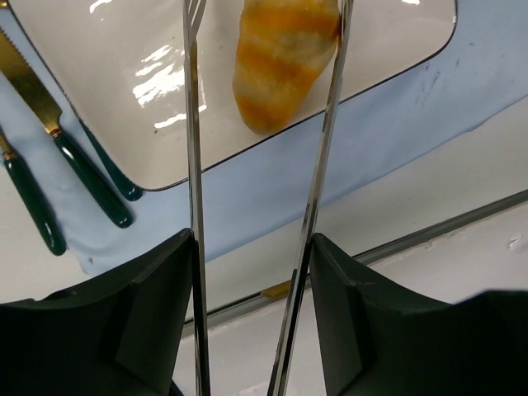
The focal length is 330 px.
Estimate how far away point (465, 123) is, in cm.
26.4
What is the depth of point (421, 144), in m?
0.264
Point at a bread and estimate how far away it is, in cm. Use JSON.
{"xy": [280, 62], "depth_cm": 18.7}
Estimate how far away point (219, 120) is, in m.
0.227
